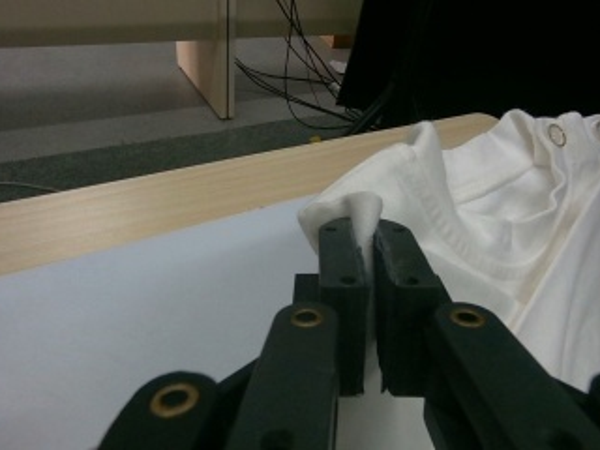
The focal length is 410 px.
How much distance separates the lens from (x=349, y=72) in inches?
56.34

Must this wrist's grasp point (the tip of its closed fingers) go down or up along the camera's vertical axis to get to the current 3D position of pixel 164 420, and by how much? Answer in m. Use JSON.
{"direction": "down", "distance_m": 0.018}

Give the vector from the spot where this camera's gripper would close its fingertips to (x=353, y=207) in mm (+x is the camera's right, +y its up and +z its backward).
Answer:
(-2, 13, -3)

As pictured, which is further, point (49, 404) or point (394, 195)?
point (49, 404)

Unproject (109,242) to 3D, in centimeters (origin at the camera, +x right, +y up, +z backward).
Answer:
(-13.9, -1.3, -30.8)

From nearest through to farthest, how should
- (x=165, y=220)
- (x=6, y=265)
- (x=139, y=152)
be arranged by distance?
(x=6, y=265) → (x=165, y=220) → (x=139, y=152)

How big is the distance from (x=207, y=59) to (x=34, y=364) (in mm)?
1675

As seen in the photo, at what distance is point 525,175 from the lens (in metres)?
0.193

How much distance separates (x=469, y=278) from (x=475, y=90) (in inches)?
43.57

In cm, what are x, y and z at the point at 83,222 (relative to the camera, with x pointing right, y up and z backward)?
(-16.4, 0.2, -32.1)

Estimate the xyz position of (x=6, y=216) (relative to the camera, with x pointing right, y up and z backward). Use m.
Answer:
(-0.218, 0.006, -0.317)

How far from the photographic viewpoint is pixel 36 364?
0.710 feet

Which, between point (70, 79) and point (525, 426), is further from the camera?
point (70, 79)

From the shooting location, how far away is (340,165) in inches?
16.54

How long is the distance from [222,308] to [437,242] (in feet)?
0.476

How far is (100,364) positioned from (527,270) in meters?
0.215

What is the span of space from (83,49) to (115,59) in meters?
0.181

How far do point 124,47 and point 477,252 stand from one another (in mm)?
2410

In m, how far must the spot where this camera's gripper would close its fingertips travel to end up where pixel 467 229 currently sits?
0.076

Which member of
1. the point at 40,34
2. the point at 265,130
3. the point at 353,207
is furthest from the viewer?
the point at 265,130

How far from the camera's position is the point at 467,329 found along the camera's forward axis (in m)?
0.064

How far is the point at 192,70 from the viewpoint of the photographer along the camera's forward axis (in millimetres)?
1905

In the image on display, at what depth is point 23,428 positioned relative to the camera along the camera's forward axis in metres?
0.194

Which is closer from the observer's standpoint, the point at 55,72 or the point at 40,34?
the point at 40,34

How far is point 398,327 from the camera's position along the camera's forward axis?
0.076m

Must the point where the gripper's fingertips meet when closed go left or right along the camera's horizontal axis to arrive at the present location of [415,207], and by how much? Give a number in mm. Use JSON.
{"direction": "right", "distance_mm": 28}

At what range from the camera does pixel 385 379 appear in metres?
0.080
